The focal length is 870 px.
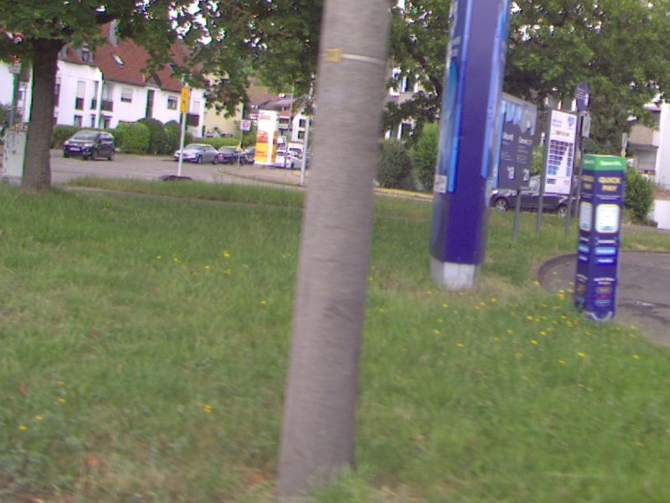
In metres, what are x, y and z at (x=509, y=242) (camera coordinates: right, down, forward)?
(2.99, -0.14, 14.60)

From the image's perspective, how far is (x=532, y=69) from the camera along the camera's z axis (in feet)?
63.5

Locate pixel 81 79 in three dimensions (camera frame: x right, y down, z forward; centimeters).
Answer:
(-2060, -1380, 7604)

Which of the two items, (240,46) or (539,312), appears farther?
(240,46)

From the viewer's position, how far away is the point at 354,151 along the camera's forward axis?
342 centimetres

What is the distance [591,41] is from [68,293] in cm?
1553

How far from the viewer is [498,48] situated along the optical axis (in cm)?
855

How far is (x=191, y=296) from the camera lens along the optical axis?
7.33m

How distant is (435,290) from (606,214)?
2062 mm

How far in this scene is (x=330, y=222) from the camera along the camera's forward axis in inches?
135

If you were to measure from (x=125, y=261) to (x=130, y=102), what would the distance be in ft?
239

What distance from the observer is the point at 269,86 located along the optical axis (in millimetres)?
11711

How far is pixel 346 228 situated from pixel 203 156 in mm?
64737

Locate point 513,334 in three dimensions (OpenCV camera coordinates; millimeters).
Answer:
(1330, 602, 6392)

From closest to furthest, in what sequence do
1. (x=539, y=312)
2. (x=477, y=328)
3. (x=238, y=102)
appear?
(x=477, y=328), (x=539, y=312), (x=238, y=102)

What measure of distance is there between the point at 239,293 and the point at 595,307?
10.0 feet

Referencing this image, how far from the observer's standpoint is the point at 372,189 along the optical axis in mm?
3497

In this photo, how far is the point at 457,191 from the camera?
8.72m

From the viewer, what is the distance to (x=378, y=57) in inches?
133

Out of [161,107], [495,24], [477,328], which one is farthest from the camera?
[161,107]

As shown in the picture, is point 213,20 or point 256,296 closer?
point 256,296

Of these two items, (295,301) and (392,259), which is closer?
(295,301)

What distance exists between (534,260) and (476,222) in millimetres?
4386
